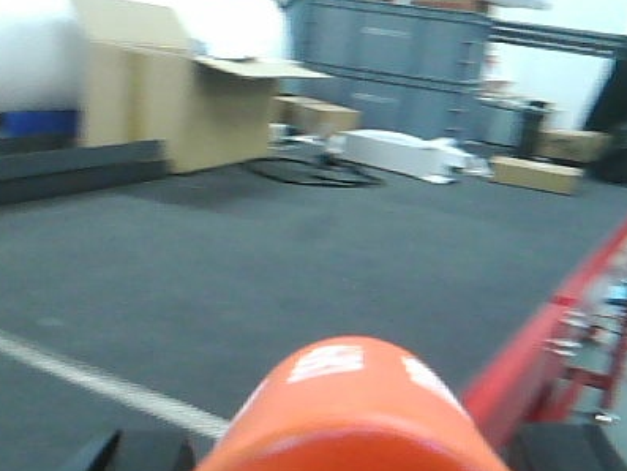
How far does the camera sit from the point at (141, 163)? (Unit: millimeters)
Roughly 1597 millimeters.
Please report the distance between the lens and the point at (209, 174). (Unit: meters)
Roughly 1.747 meters.
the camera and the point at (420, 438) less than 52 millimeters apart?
No.
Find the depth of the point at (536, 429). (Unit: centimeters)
Roughly 11.1 centimeters.
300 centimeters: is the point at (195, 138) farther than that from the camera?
No.
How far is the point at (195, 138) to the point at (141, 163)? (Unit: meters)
Roughly 0.141 meters.
